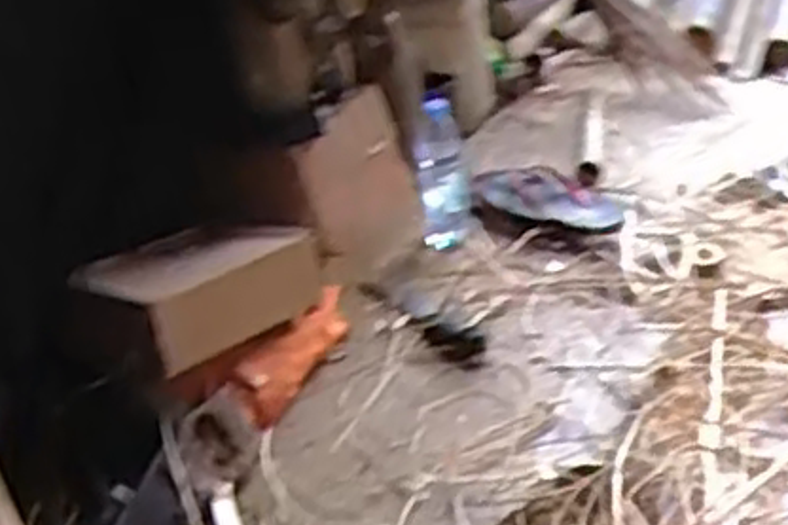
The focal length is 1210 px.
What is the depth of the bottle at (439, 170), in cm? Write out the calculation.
Edge pixels: (431, 90), (451, 248)
Actual size ≈ 25.3 cm
Apparent size = √((451 - 431)² + (248 - 90)²) = 159 px
Depth = focal length · actual size / apparent size = 1210 · 25.3 / 159 = 192.5 cm
